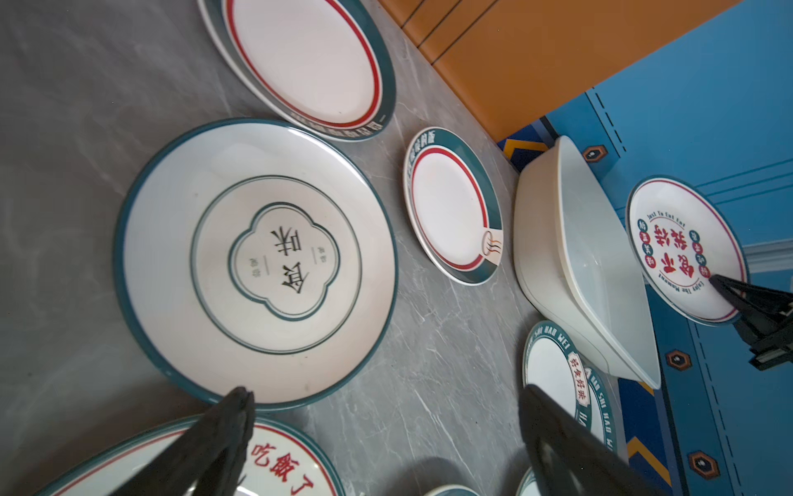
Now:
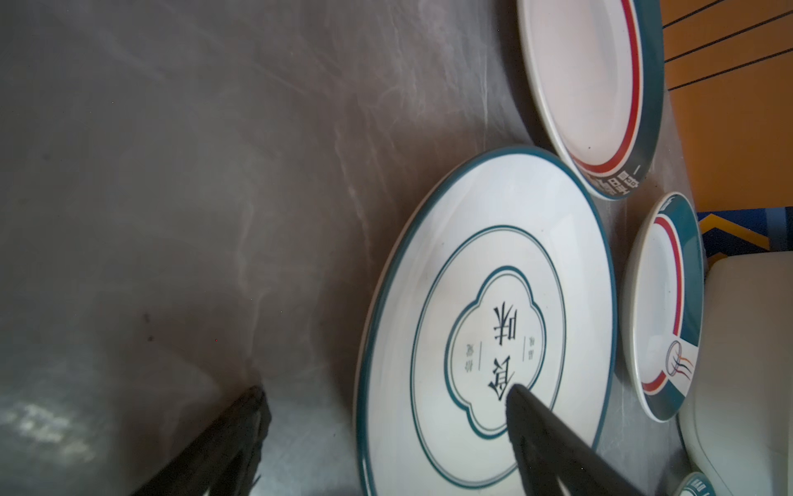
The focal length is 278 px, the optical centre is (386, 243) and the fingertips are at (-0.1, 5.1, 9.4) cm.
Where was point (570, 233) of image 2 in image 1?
[329, 171]
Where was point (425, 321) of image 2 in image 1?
[199, 248]
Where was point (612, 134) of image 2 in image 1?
[362, 98]
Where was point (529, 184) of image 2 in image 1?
[268, 143]
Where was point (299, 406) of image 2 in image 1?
[95, 322]
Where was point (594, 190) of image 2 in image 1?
[333, 137]
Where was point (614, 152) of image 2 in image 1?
[366, 110]
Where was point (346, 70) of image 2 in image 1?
[76, 100]
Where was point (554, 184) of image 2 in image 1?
[291, 139]
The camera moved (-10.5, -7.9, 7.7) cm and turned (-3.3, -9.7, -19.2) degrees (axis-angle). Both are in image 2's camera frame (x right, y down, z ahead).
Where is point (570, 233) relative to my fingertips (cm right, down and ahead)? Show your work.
Match in image 1: (329, 171)
Lens distortion: small
Without the rotation = (329, 171) rotated by (3.3, 9.7, 19.2) degrees = (405, 148)
Disparity in x = 405 − 570 = -165 px
Pixels from centre = 405 − 386 = 19 px
Depth = (focal length × move right − pixels from centre × move ahead) / disparity = (278 × (-10.5) − 19 × 7.7) / (-165) = (-2919 − 146.3) / (-165) = -3065.3 / (-165) = 18.6 cm
Right of the camera = (x − centre x) × depth / focal length = (570 − 386) × 18.6 / 278 = 12.3 cm
Down from the camera = (y − centre y) × depth / focal length = (233 − 243) × 18.6 / 278 = -0.7 cm
Offset = (right, down, depth) − fingertips = (12.3, -0.7, 18.6) − (-0.1, 5.1, 9.4) = (12.4, -5.8, 9.2) cm
Between the fingers? no
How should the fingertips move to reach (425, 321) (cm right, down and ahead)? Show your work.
Match in image 1: (199, 248)
Lens distortion: small
Without the rotation = (199, 248) rotated by (3.3, 9.7, 19.2) degrees = (270, 183)
Disparity in x = 270 − 425 = -155 px
Pixels from centre = 270 − 386 = -116 px
Depth = (focal length × move right − pixels from centre × move ahead) / disparity = (278 × (-10.5) − (-116) × 7.7) / (-155) = (-2919 − (-893.2)) / (-155) = -2025.8 / (-155) = 13.1 cm
Right of the camera ≈ 1.8 cm
Down from the camera ≈ 3.4 cm
Offset = (right, down, depth) − fingertips = (1.8, 3.4, 13.1) − (-0.1, 5.1, 9.4) = (1.9, -1.7, 3.7) cm
Between the fingers? no
